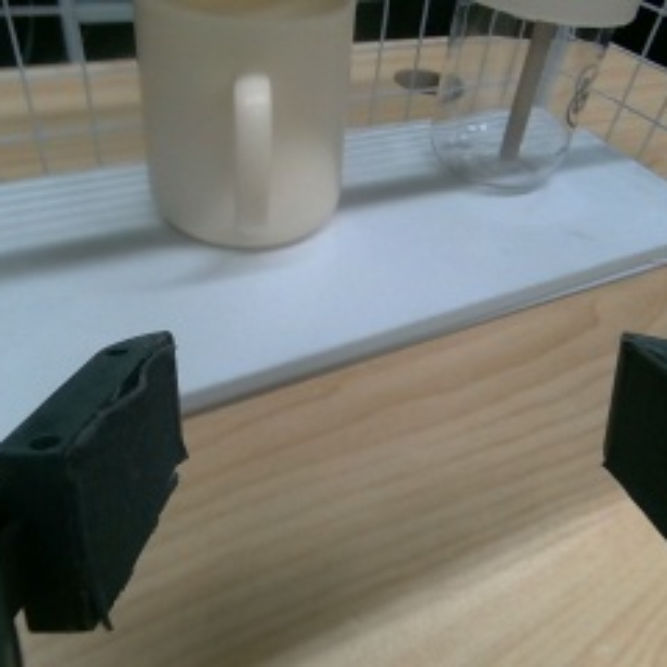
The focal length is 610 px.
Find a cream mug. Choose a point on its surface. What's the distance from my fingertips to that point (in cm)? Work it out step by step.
Where the fingertips would meet: at (385, 373), depth: about 11.4 cm
Cream mug: at (240, 59), depth: about 19.9 cm
Ahead = object depth - fingertip depth = 19.9 - 11.4 = 8.5 cm
Right of the fingertips: about -4.1 cm
Down from the fingertips: about -9.8 cm
Distance = sqrt(ahead^2 + right^2 + down^2) = sqrt(8.5^2 + (-4.1)^2 + (-9.8)^2) = 13.6 cm
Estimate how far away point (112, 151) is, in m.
0.331
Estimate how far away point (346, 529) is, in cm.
18.7
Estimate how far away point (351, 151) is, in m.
0.326
